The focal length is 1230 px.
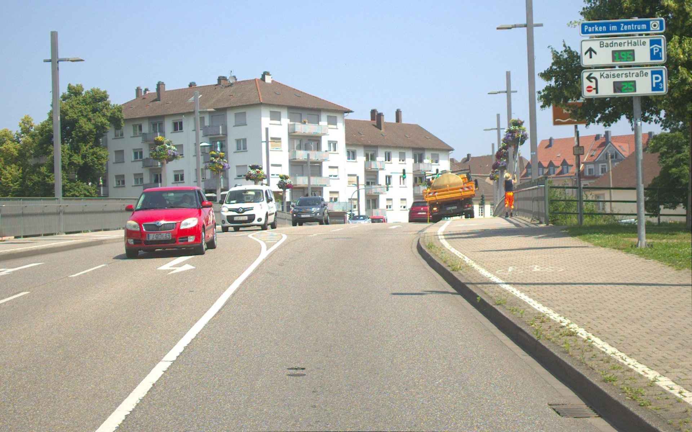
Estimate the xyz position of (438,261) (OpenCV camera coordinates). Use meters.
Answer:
(1.79, 0.95, 23.51)

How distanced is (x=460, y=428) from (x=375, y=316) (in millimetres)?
6424

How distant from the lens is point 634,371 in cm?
940

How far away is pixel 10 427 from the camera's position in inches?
314

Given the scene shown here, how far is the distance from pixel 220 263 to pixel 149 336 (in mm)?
10271

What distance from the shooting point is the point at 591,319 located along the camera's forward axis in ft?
41.4

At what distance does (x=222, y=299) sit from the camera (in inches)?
646

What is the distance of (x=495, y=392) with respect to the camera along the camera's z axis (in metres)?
9.48

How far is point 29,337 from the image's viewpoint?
12.8 m

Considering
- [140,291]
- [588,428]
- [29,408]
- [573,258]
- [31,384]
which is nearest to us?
[588,428]

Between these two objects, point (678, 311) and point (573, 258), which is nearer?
point (678, 311)

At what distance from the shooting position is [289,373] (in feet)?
33.8

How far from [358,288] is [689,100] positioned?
433 inches

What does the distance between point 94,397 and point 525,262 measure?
12412mm

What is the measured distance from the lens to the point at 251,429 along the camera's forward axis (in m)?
7.98

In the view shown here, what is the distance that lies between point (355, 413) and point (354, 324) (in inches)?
201

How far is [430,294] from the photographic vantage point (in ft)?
56.7

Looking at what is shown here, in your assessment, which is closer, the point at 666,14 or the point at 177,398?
the point at 177,398

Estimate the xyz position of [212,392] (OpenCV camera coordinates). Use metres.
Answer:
(-0.99, 1.36, 9.30)

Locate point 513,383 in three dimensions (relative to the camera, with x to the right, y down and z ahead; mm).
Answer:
(1353, 1363, 9841)

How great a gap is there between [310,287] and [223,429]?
1020 cm

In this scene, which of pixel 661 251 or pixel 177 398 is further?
pixel 661 251

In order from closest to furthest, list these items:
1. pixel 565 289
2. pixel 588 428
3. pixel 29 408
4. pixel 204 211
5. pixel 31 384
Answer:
pixel 588 428 < pixel 29 408 < pixel 31 384 < pixel 565 289 < pixel 204 211
